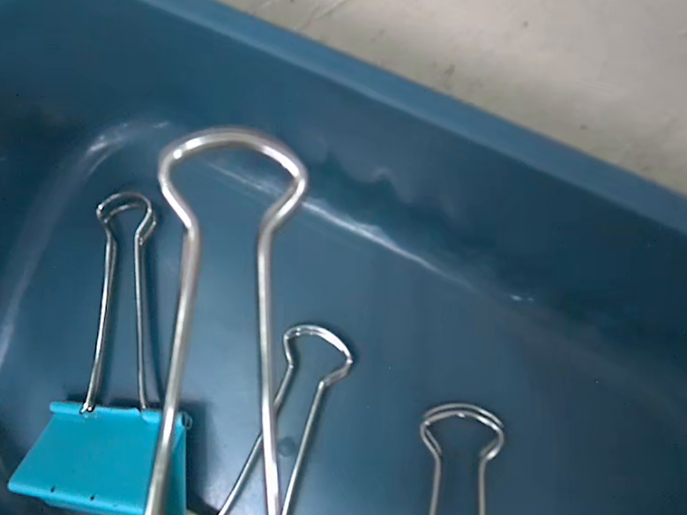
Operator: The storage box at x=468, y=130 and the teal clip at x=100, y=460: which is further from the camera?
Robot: the teal clip
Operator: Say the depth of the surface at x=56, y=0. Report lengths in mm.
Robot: 142 millimetres
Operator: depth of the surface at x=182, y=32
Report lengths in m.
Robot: 0.135 metres
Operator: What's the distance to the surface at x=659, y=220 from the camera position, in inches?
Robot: 4.6 inches
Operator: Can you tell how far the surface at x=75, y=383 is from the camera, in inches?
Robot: 7.3 inches
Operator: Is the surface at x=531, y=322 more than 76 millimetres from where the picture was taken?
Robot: yep
